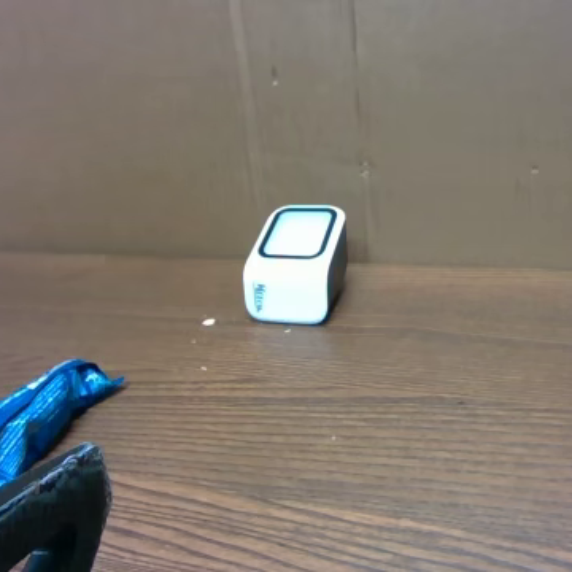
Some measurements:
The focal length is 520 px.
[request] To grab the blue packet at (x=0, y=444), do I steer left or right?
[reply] Left, as far as I can tell.
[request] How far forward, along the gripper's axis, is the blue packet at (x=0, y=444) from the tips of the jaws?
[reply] 19.3 cm or so.
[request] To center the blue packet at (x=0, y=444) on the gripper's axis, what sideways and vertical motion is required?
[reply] It's 23.8 cm to the left and 16.9 cm down in the gripper's frame.
